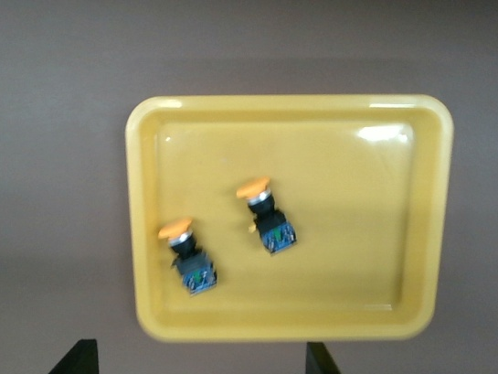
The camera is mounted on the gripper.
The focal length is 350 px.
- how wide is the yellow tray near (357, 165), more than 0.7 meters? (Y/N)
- N
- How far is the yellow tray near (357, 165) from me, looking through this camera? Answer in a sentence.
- In this image, the depth of the yellow tray near (357, 165) is roughly 0.392 meters.
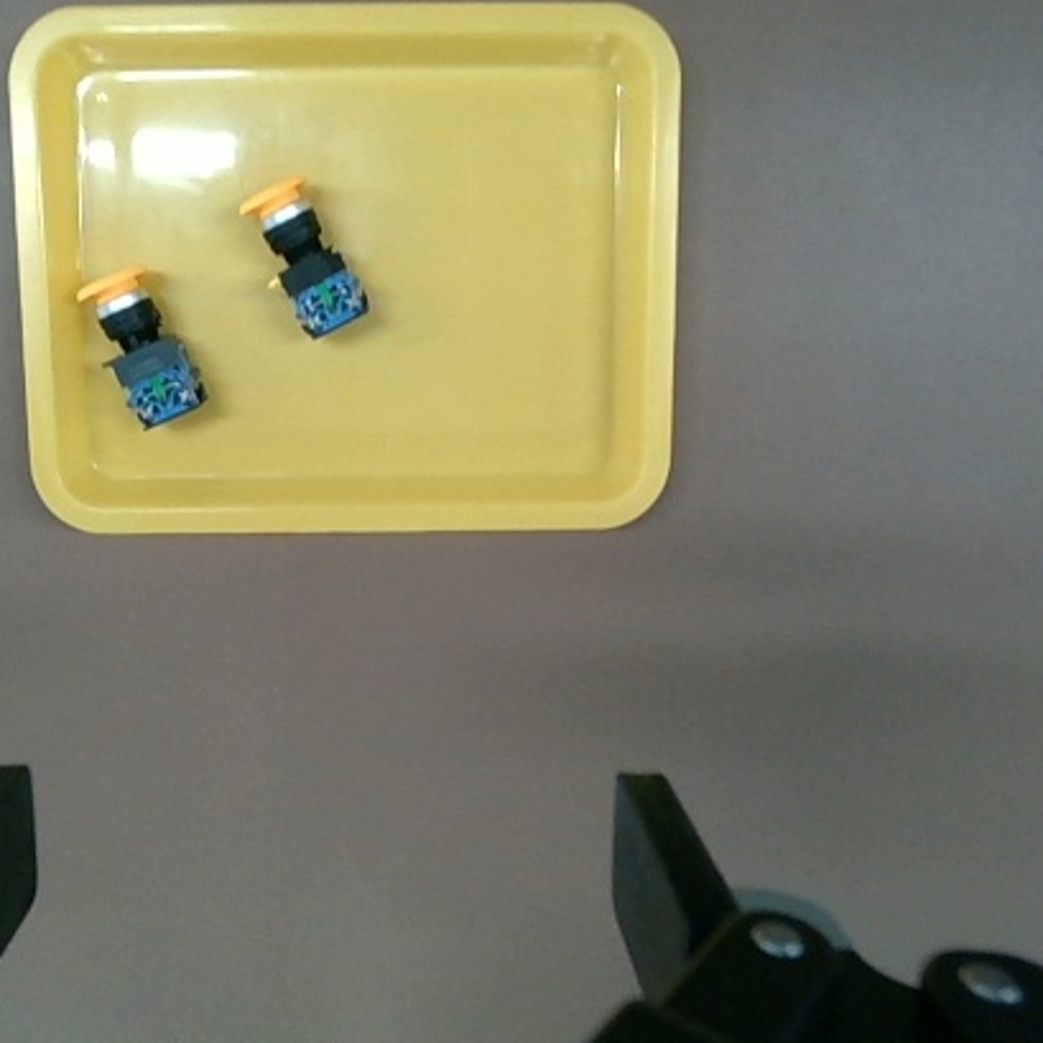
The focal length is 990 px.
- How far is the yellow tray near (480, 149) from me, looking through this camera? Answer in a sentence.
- In this image, the depth of the yellow tray near (480, 149) is roughly 0.519 meters.
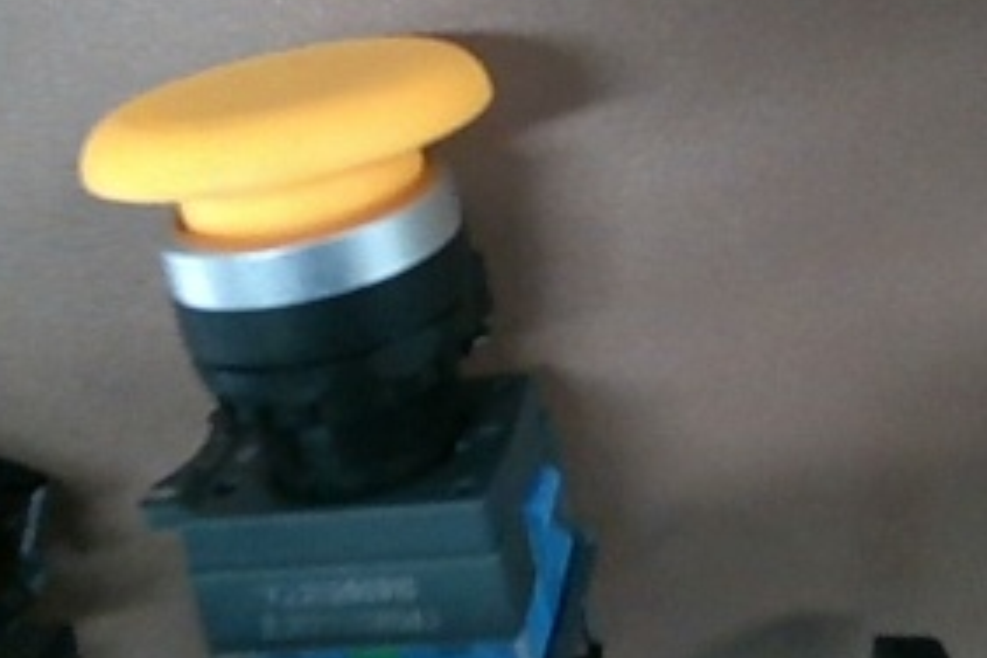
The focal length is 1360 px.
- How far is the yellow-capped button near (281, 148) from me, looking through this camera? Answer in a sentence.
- In this image, the depth of the yellow-capped button near (281, 148) is roughly 0.113 meters.
